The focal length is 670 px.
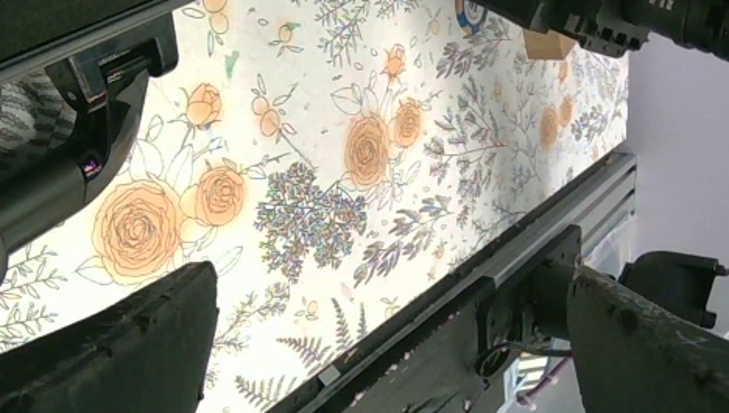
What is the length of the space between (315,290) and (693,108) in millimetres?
590

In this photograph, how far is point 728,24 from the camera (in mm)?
315

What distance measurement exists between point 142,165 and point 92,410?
18.2 cm

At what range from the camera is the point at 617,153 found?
2.604ft

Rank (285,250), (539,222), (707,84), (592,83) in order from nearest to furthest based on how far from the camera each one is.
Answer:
(285,250), (539,222), (592,83), (707,84)

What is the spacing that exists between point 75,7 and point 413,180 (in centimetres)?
26.5

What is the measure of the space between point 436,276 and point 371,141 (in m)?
0.125

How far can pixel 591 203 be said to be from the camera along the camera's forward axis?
27.06 inches

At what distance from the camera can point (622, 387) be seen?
4.23 inches

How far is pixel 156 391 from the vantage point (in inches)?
4.45

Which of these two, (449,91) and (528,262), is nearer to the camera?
(449,91)

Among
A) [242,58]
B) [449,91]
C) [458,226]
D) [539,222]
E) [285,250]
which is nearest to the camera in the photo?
[242,58]

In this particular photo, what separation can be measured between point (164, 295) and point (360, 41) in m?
0.260

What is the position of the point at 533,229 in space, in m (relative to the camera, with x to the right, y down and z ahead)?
(0.148, 0.020, 0.581)

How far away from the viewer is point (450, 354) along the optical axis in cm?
48.1

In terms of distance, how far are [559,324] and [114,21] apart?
463mm

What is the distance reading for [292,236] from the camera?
1.096 feet

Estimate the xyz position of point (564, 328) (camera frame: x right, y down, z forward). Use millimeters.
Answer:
(168, 102, 555)

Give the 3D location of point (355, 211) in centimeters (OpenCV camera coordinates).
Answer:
(-0.4, 0.2, 37.3)

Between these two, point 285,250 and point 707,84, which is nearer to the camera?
point 285,250

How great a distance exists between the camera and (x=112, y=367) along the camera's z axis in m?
0.097

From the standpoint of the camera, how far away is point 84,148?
0.217 metres
